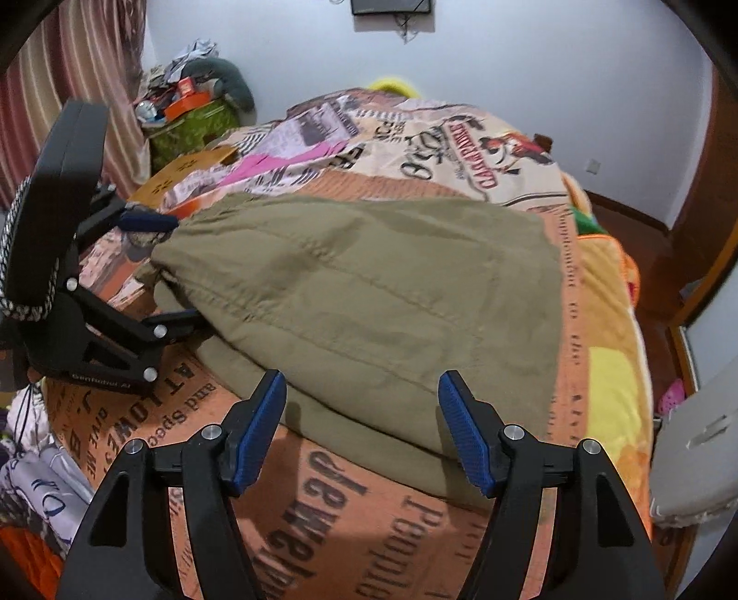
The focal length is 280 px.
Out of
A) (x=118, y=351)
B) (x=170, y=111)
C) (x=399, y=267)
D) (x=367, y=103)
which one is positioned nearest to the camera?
(x=118, y=351)

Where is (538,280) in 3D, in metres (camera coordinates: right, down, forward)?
(0.170, -0.025, 0.236)

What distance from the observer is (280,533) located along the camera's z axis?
8.8cm

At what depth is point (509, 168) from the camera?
41.3 centimetres

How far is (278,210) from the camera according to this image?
0.711 feet

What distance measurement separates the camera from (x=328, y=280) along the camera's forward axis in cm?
18.3

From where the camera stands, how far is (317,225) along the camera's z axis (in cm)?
20.4

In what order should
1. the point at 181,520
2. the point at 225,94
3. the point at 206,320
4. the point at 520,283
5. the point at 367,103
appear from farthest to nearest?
the point at 225,94 > the point at 367,103 > the point at 520,283 > the point at 206,320 > the point at 181,520

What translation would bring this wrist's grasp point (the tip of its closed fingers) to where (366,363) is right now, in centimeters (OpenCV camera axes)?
(0.2, -0.7, 1.8)

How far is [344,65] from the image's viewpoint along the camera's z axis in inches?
44.67

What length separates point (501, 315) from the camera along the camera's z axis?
200 millimetres

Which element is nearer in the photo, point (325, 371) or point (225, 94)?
point (325, 371)

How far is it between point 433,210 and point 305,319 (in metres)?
0.216

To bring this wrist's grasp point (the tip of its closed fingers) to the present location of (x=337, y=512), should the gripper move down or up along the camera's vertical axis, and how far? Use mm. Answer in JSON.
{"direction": "down", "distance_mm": 53}

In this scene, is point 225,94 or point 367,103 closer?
point 367,103

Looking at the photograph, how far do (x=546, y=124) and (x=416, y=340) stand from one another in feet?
5.576

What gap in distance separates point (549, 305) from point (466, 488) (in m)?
0.189

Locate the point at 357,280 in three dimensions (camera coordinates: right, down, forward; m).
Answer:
(-0.002, -0.017, 0.187)

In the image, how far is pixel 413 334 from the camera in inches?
6.49

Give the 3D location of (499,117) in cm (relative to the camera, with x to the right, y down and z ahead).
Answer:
(75.1, -102.7, 115.8)

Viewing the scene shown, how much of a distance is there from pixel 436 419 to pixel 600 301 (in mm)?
275

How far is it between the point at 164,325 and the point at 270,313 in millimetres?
64

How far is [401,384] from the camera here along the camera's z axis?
14.1cm

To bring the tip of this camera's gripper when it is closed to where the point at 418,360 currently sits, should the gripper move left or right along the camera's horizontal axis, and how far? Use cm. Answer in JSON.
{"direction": "right", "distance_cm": 3.1}

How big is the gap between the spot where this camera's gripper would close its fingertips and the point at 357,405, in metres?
0.013

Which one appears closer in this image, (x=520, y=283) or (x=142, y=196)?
(x=520, y=283)

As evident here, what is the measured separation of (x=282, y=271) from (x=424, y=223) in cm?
13.4
